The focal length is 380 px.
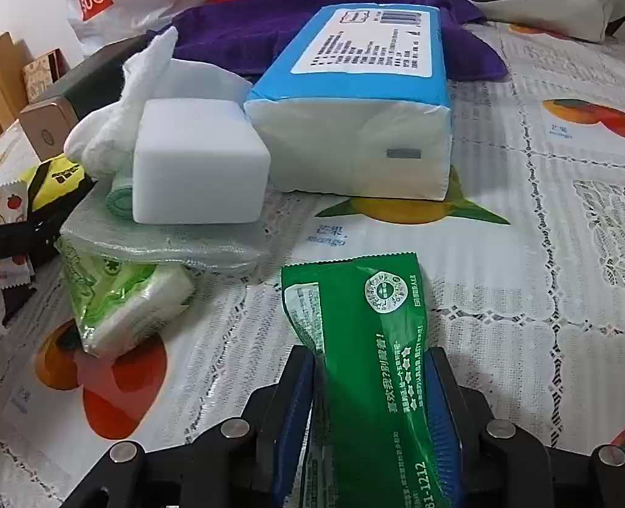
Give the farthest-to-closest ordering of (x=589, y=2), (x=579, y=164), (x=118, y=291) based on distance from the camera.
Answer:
(x=589, y=2) > (x=579, y=164) > (x=118, y=291)

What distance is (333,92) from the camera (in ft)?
0.476

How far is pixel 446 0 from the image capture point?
29.1cm

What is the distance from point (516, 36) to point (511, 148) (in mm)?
256

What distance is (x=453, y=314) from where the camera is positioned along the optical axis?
0.434 ft

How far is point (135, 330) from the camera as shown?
0.142 m

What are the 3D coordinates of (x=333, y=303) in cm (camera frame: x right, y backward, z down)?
(0.7, -12.8, 1.7)

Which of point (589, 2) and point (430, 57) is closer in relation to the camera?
point (430, 57)

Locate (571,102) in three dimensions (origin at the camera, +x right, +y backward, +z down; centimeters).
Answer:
(19.6, -22.4, -12.1)

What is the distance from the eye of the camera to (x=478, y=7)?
1.170ft

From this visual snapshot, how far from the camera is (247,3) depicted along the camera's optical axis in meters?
0.422

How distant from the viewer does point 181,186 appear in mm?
128

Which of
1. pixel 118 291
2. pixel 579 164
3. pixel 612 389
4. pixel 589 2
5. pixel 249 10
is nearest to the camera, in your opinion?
pixel 612 389

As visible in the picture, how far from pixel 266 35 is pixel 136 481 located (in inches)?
12.07

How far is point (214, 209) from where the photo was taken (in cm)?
13.7

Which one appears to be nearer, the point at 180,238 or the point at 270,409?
the point at 270,409

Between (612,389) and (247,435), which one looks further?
(612,389)

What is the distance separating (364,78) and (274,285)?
9.6 centimetres

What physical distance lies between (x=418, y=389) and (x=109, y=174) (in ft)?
0.545

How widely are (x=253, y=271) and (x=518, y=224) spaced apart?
12.2cm

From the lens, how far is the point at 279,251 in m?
0.166

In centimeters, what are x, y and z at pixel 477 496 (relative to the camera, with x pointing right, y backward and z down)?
(2.9, -5.5, 4.6)

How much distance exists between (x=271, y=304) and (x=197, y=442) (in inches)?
3.24
